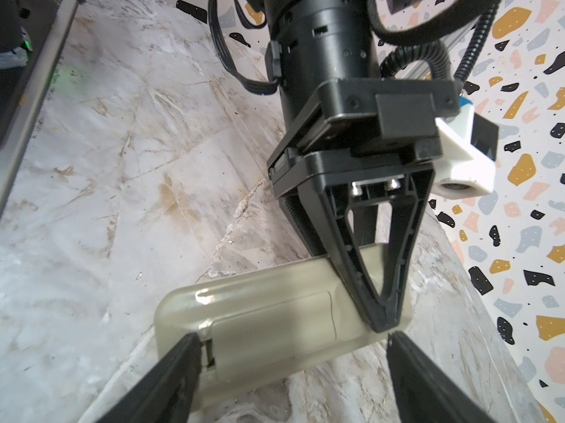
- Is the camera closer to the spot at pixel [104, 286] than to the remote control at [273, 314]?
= No.
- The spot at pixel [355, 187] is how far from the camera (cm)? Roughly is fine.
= 10
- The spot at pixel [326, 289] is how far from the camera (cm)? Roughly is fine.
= 12
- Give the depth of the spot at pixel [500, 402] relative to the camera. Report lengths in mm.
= 353
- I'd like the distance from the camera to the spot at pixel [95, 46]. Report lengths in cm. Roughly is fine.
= 28
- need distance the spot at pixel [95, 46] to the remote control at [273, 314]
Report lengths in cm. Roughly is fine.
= 34
